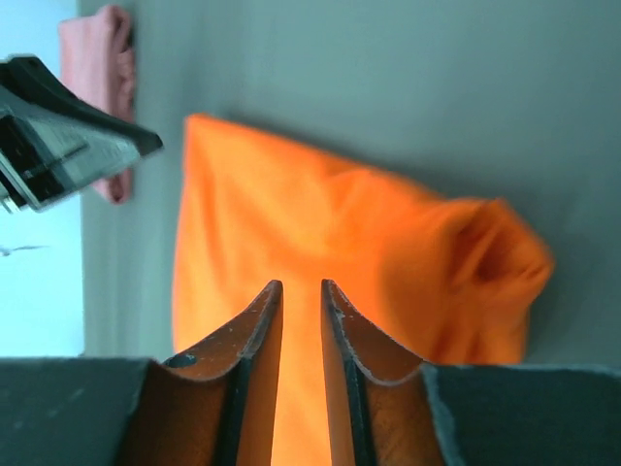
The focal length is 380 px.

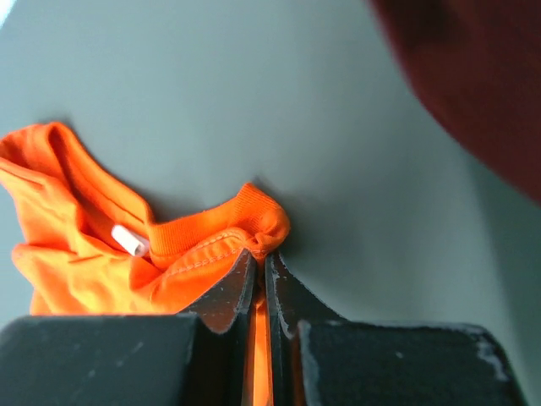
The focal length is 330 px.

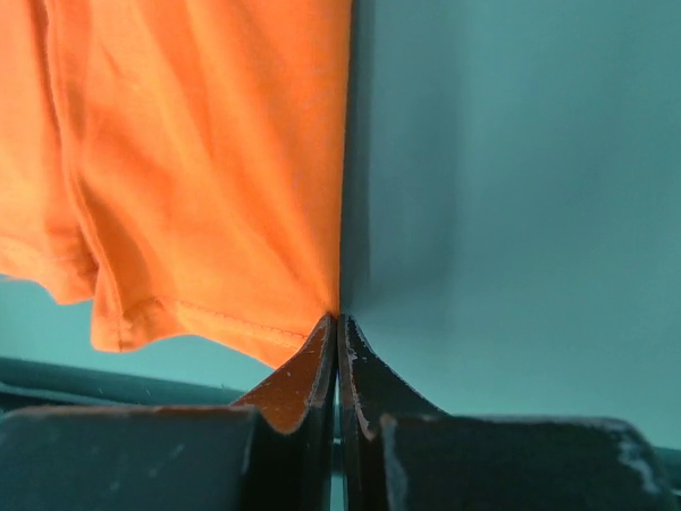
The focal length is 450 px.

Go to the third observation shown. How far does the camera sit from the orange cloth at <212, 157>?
Roughly 5.4 inches from the viewpoint.
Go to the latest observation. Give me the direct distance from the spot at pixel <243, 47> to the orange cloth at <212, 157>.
About 1.3 inches apart.
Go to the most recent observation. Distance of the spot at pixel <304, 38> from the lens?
Approximately 4.5 inches.
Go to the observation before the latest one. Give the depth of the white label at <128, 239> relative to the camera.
I'd say 7.4 inches.
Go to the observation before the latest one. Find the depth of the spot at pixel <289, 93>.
I'd say 5.2 inches.
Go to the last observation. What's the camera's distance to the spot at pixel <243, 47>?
I'd say 4.6 inches.
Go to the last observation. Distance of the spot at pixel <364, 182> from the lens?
Roughly 5.3 inches.
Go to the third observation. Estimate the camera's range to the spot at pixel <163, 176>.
Close to 5.8 inches.
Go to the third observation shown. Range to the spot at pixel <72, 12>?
Estimated at 5.3 inches.
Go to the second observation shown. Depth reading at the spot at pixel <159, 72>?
6.6 inches or so.
